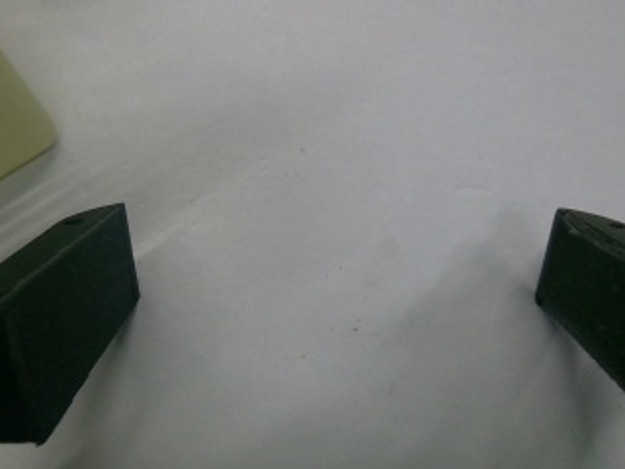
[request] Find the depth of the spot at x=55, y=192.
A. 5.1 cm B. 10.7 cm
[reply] B
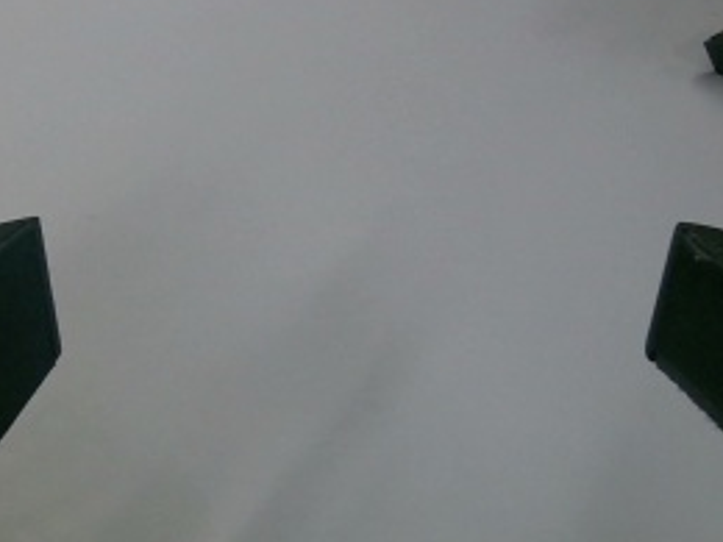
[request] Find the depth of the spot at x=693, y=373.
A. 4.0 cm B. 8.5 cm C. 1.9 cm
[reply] B
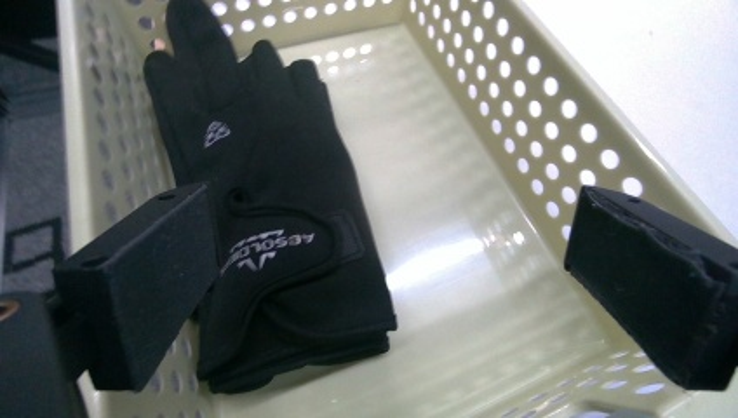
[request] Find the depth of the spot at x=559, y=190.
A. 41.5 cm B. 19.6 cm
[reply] B
